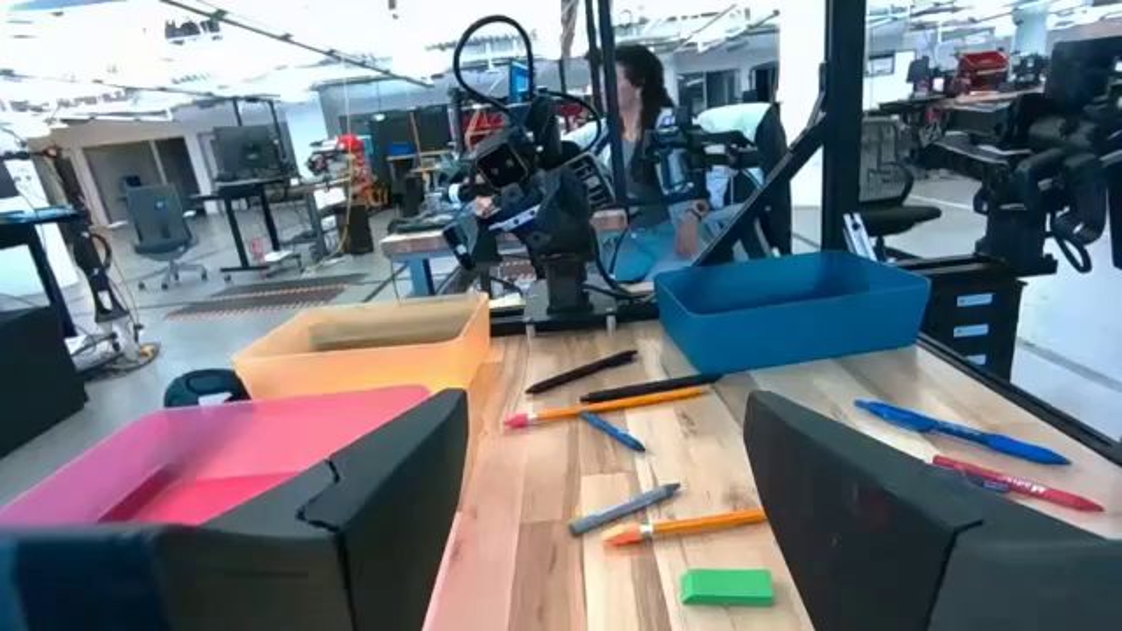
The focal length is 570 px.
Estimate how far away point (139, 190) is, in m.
4.212
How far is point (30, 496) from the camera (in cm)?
38.3
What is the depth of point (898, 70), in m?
4.013
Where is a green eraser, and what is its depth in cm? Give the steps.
Location: (710, 586)
Edges: (681, 588), (772, 588)
Size in the image = 772 - 681 = 91 px
Real size ≈ 4.9 cm
Depth = focal length × real size / size in the image = 570 × 4.9 / 91 = 30.7 cm
